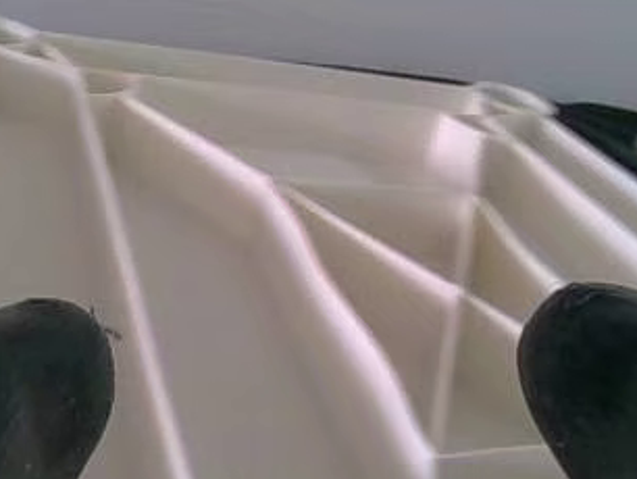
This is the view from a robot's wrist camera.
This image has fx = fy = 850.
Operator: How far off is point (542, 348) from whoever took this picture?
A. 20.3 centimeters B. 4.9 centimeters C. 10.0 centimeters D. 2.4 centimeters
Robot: C
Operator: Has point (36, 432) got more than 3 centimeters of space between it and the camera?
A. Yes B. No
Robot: A
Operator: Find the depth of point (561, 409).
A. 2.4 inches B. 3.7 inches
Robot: B
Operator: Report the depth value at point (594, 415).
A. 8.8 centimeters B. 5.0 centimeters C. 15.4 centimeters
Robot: A
